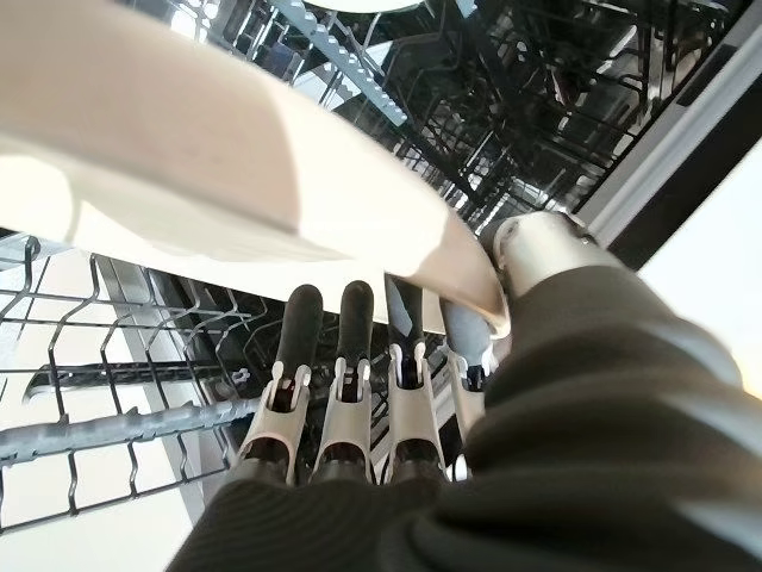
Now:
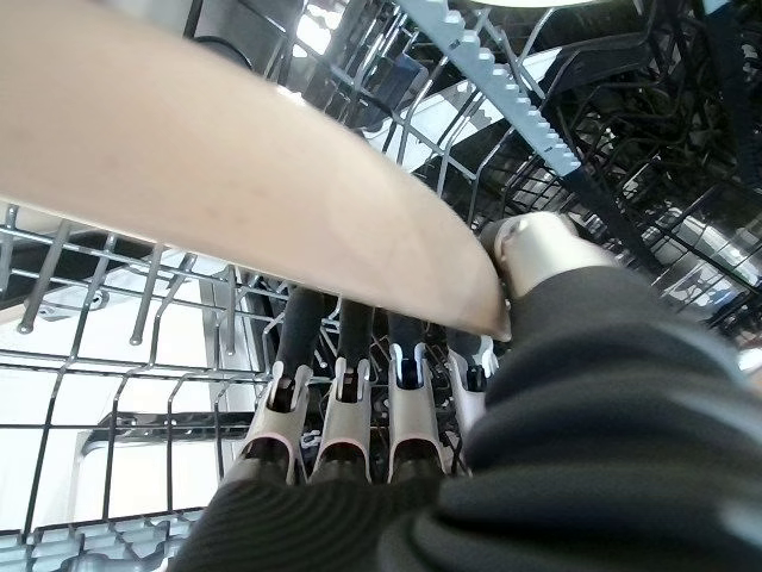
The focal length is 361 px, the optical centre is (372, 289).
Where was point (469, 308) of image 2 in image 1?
moved
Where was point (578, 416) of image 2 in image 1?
on the gripper
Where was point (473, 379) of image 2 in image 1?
on the gripper
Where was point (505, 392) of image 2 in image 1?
on the gripper
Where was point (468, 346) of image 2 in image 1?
on the gripper
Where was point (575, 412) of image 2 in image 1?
on the gripper
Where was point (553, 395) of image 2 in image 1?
on the gripper
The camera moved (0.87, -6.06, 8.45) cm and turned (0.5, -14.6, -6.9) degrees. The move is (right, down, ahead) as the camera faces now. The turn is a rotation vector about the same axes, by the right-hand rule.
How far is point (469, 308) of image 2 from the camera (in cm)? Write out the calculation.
In image 1: it moved, so can't triangulate
Depth by eye ≈ 7.5 cm
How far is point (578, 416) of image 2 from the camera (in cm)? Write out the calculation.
In image 1: it moves with the camera, so can't triangulate
Depth by eye ≈ 4.3 cm
